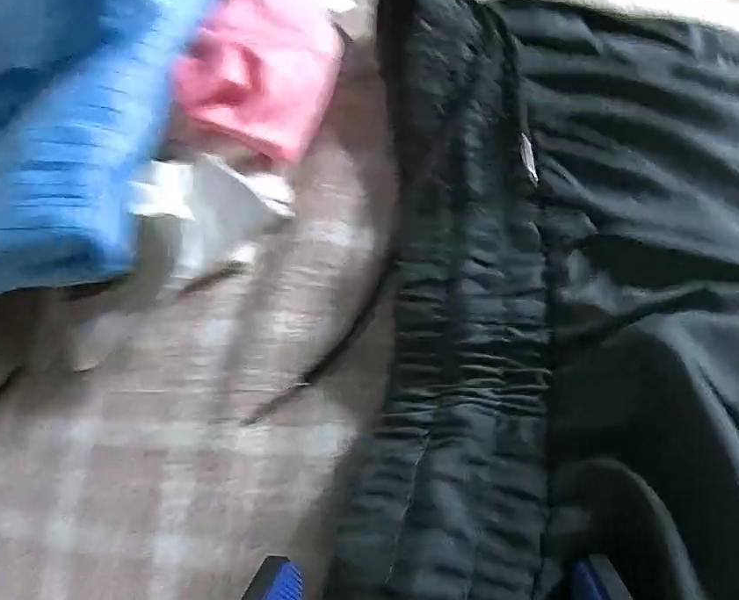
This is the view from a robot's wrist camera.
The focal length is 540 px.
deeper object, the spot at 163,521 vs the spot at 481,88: the spot at 481,88
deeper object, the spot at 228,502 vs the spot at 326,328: the spot at 326,328
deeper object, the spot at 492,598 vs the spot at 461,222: the spot at 461,222
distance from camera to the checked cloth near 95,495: 0.16m
